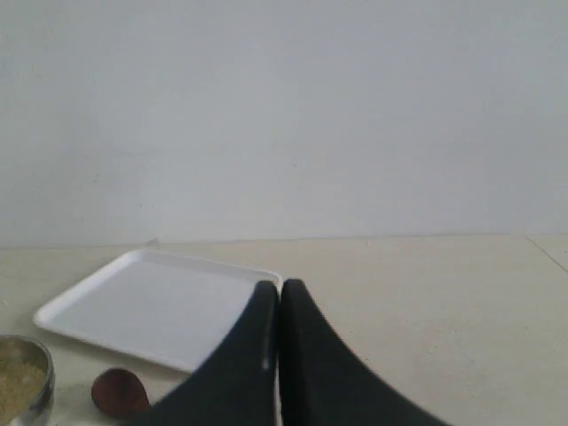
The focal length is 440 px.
Input: If this photo were mirrored left to right, would the part of the bowl at [16, 348] end up on the right half? Return JSON.
Output: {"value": "yes"}
Input: Relative to the gripper, which way, left or right in the camera view, is the spoon at [119, 394]'s sideways misalignment? Return JSON.
Output: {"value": "left"}
Input: Gust hitting the spoon at [119, 394] on its centre-facing side: would it move left or right in the photo? Return JSON.
Output: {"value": "left"}
